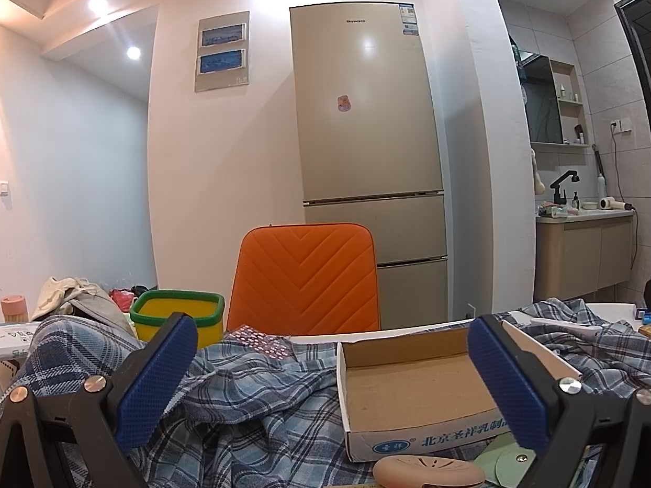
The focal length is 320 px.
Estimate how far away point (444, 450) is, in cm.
22.2
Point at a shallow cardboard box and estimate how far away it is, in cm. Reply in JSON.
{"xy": [414, 393], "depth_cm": 32.3}
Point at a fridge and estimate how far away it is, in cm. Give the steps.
Pixel: (364, 103)
Endpoints: (301, 170), (439, 160)
Apparent size = √((439 - 301)² + (170 - 160)²) = 138 px
True size ≈ 51.2 cm
Depth = focal length × true size / apparent size = 320 × 51.2 / 138 = 118.7 cm
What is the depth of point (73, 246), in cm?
215.0
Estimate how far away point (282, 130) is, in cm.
163.3
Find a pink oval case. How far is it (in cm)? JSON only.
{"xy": [416, 476], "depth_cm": 14.8}
